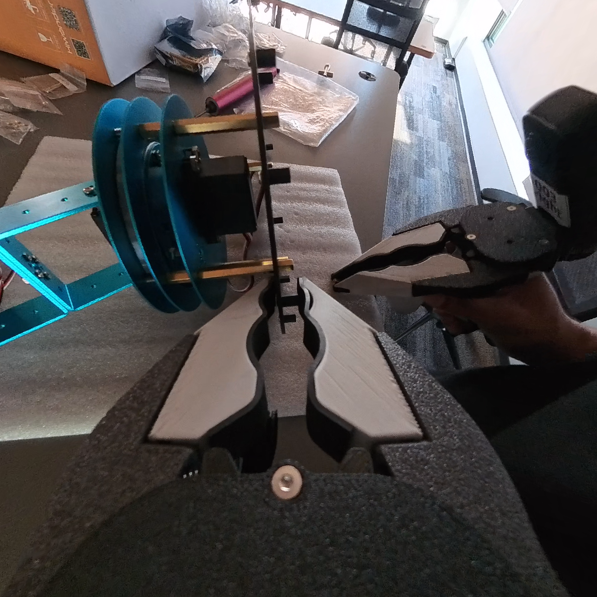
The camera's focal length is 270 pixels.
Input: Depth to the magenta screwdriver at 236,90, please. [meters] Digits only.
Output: 0.369
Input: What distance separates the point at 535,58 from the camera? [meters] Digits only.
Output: 2.445
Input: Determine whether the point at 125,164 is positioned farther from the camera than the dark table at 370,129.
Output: no
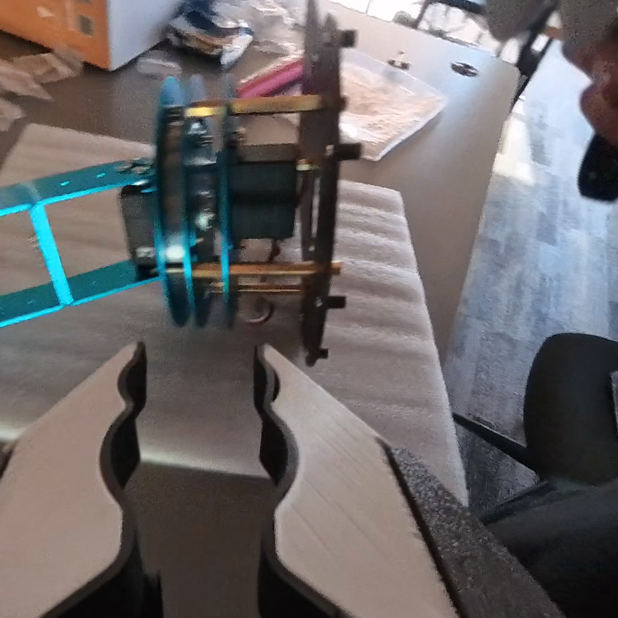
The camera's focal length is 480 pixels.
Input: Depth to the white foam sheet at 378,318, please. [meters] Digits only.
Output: 0.337
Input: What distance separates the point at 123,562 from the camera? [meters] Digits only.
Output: 0.061
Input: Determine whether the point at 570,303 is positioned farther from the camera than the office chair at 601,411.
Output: yes
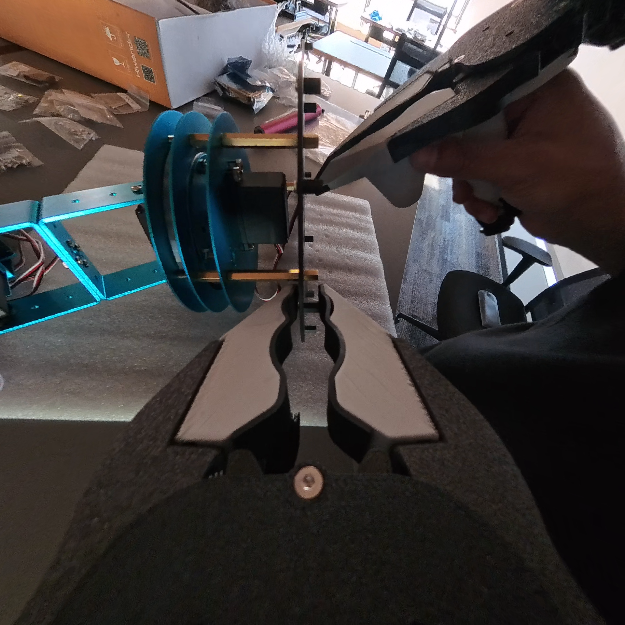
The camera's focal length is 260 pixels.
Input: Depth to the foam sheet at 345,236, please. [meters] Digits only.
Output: 0.299
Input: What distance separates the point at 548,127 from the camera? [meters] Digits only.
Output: 0.157
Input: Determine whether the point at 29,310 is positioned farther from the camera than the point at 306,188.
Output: yes
